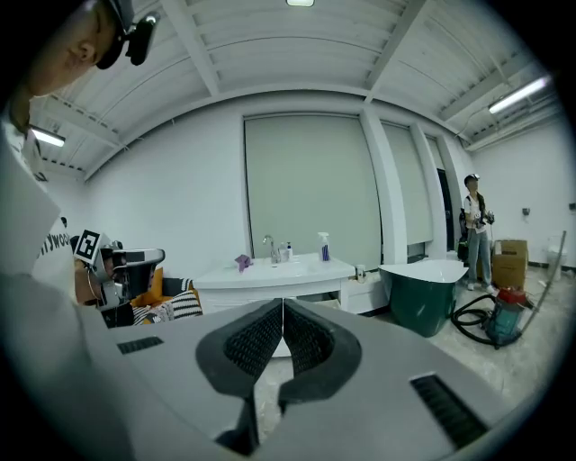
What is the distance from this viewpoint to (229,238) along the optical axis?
123.8cm

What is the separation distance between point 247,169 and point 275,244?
2.917 feet

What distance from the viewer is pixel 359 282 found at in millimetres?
1316

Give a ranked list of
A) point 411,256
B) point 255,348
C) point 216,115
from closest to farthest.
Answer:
point 255,348 < point 216,115 < point 411,256

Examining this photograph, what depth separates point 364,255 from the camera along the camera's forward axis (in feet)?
4.860

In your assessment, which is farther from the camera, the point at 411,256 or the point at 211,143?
the point at 411,256

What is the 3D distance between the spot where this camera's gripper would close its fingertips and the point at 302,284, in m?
0.719

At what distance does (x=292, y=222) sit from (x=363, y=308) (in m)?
1.224

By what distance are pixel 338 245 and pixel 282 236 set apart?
0.640 metres

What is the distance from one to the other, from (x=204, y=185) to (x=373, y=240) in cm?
199.7

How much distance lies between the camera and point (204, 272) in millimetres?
1239

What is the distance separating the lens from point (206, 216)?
1239 millimetres

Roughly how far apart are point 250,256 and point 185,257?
707 mm

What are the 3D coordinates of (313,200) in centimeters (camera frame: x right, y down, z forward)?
(29.4, -35.4, 144.1)

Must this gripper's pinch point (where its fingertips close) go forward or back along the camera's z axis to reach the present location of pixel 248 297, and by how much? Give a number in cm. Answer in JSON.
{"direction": "forward", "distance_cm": 65.7}

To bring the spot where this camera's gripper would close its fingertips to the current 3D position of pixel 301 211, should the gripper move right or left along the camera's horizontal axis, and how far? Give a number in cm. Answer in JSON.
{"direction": "right", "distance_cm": 17.2}

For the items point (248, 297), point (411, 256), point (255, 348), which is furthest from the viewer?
point (411, 256)

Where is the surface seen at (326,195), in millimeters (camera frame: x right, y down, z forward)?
(439, -410, 1446)

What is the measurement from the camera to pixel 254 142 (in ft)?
4.630

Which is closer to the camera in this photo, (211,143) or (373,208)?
(211,143)

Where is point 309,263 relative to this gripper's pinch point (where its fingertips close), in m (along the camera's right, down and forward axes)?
(0.196, 0.202, 1.009)

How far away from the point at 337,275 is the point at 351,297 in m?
0.759

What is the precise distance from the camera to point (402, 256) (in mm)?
1283

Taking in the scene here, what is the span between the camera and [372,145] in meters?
1.369

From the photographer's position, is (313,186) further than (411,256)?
No

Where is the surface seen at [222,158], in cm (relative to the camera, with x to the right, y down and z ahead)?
(-66.2, -77.9, 123.7)

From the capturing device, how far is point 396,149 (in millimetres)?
1443
